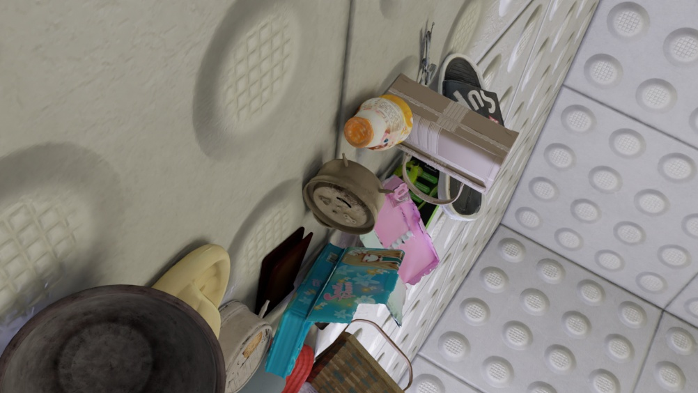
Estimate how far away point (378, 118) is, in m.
0.731
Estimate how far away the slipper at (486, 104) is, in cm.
100.4
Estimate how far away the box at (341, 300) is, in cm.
83.5
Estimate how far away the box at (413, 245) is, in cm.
103.7
